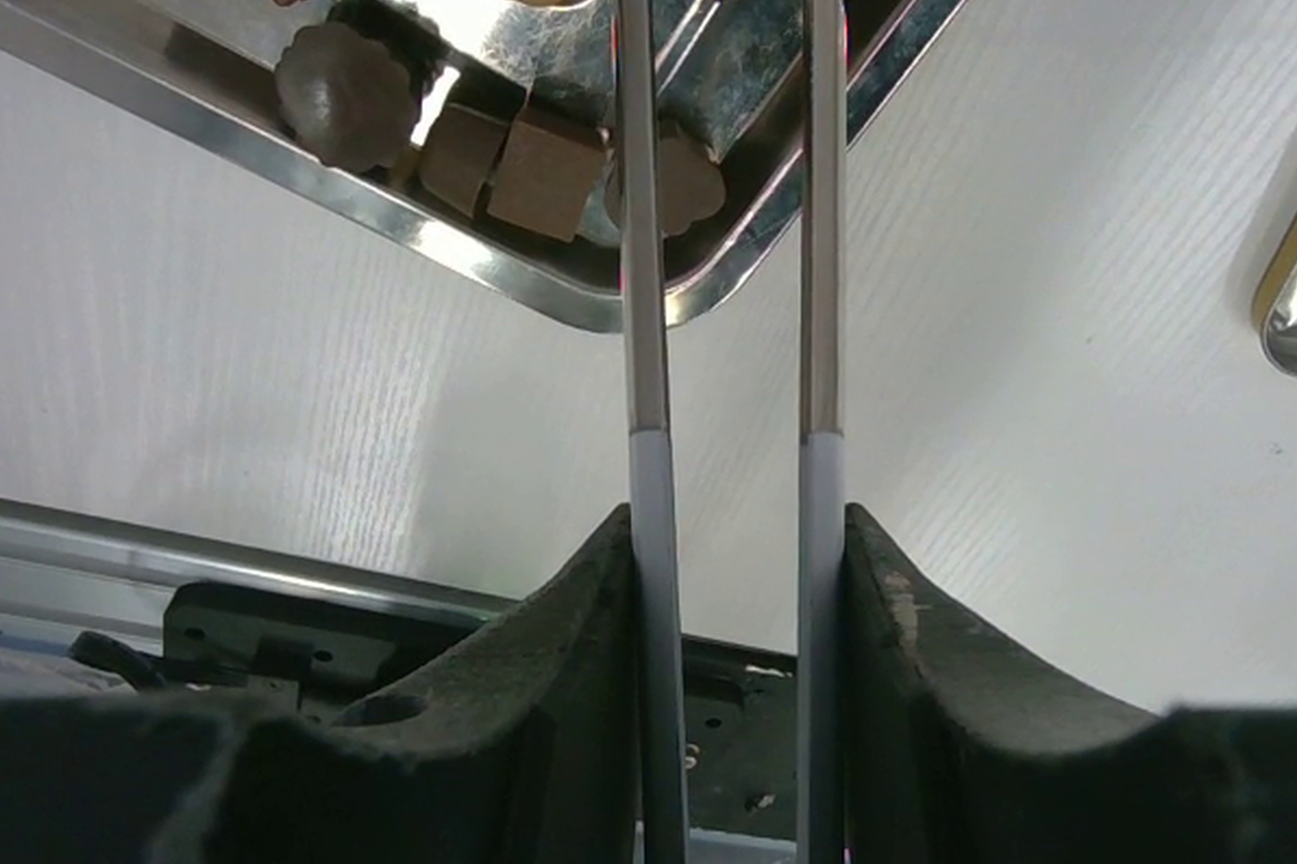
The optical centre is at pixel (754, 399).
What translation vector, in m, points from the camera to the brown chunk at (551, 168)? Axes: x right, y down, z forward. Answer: (-0.044, -0.050, 0.203)
